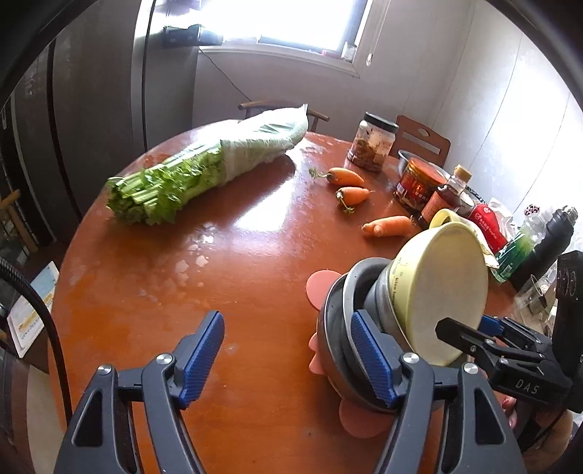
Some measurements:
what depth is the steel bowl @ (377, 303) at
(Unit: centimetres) 14.3 cm.
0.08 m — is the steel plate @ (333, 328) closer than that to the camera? No.
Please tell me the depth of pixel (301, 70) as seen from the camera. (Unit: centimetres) 91.4 cm.
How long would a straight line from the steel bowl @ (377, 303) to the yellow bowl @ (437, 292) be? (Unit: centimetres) 4.6 cm.
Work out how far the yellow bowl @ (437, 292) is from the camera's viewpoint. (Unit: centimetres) 13.1 cm.
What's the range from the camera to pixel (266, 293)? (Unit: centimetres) 22.5 cm.
